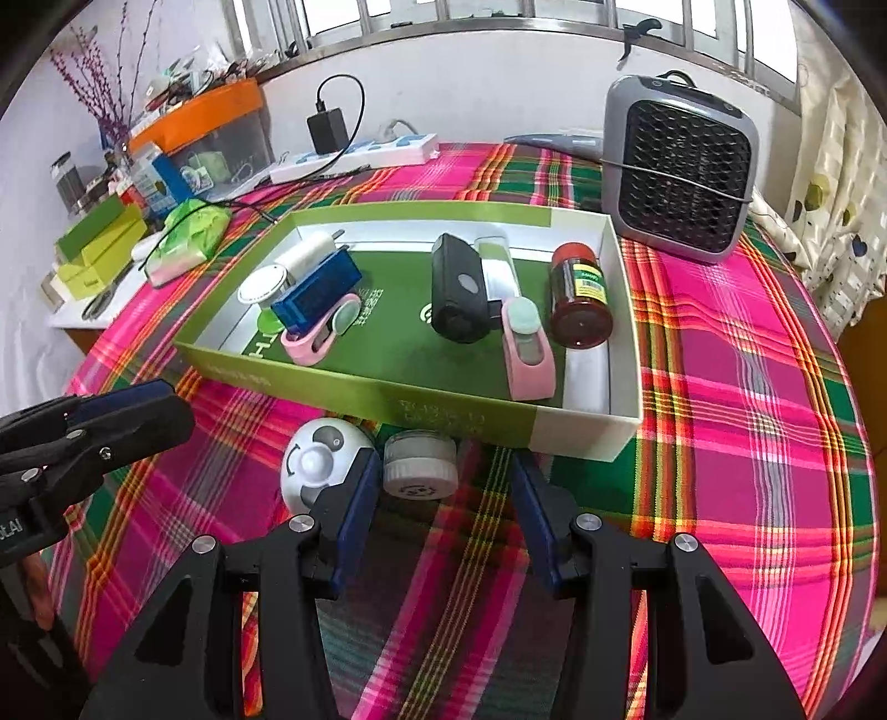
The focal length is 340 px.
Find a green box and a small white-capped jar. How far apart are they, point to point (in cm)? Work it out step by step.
Green box: at (355, 395), depth ≈ 13.2 cm
Small white-capped jar: at (420, 466), depth ≈ 11.0 cm
Gap in the image plane ≈ 3.5 cm
Depth gap = 13.2 - 11.0 = 2.2 cm
Straight-line distance = √(gap in the image plane² + depth gap²) = √(3.5² + 2.2²) = 4.1 cm
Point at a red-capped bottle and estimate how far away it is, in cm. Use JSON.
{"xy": [579, 294], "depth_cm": 14.0}
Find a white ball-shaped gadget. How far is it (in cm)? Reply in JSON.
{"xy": [322, 460], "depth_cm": 11.9}
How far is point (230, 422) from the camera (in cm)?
16.1
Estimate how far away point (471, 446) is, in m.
0.139
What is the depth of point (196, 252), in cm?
27.9
